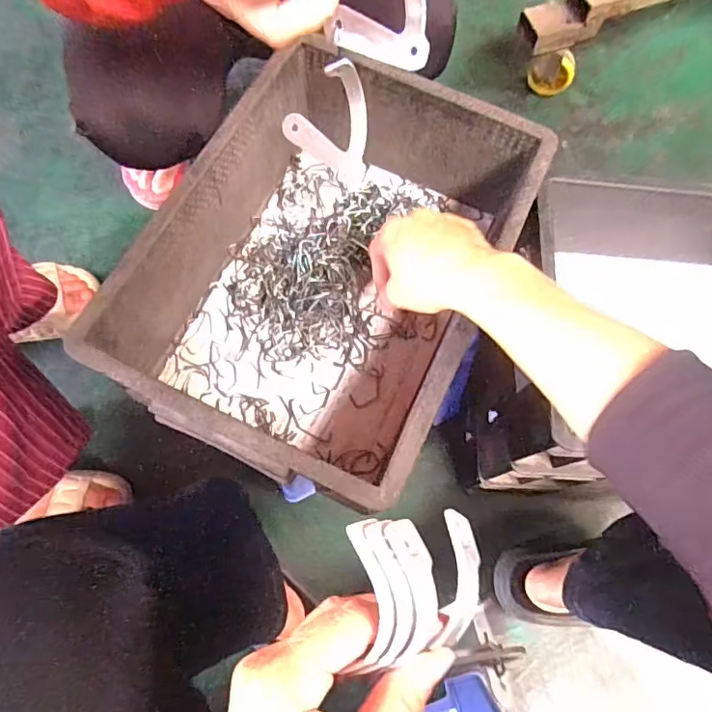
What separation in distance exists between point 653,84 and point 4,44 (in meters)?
1.104

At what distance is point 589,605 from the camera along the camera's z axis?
0.556 m

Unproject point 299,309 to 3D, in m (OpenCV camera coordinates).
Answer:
(-0.052, -0.043, 0.494)

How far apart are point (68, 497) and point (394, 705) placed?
54.3 cm

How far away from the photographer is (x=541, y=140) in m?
0.439

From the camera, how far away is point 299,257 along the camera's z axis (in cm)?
49.8

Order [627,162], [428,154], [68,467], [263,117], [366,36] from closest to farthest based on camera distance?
1. [366,36]
2. [263,117]
3. [428,154]
4. [68,467]
5. [627,162]

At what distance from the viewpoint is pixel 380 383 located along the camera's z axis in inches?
18.87

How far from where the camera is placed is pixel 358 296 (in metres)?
0.505

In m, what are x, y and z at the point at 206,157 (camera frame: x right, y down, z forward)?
(-0.115, -0.153, 0.415)

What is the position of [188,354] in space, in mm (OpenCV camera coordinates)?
(-149, -1, 477)

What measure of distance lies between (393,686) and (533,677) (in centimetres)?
56.5

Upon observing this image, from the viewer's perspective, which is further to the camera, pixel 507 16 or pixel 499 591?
pixel 507 16

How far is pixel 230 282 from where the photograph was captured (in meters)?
0.498

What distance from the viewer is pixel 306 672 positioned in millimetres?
203

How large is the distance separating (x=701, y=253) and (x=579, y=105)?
1.599 ft

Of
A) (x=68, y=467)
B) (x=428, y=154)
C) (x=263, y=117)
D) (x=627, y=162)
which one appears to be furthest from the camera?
(x=627, y=162)

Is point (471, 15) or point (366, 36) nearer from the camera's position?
point (366, 36)

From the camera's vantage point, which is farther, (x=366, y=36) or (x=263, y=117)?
(x=263, y=117)

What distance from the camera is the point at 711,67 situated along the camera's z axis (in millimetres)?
940

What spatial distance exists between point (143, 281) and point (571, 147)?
800 millimetres

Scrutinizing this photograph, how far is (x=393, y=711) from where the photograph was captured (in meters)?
0.206

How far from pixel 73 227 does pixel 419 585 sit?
2.604 ft
